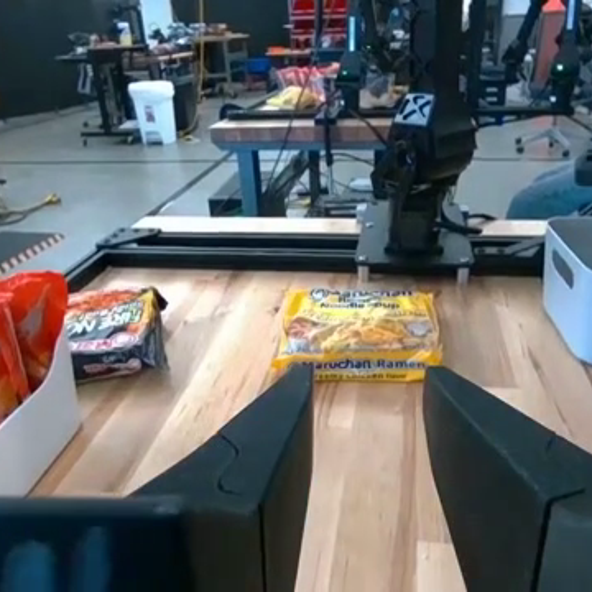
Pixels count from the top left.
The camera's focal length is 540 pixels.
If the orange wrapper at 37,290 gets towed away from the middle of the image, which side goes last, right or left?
right
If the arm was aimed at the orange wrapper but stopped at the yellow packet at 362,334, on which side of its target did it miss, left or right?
right
